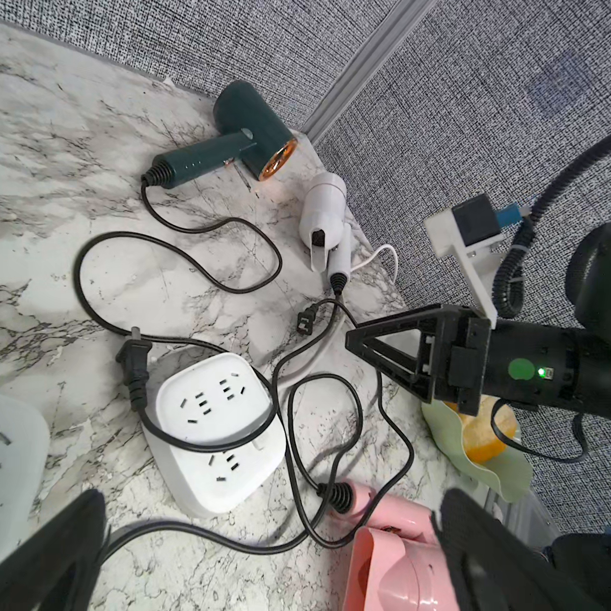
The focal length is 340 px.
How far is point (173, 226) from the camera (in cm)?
34.5
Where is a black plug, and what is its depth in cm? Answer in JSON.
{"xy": [132, 357], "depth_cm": 23.6}
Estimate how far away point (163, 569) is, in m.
0.21
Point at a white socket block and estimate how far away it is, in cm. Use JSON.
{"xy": [210, 406], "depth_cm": 25.1}
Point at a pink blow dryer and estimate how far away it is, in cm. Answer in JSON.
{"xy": [396, 576], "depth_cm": 26.3}
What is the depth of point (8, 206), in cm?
25.1
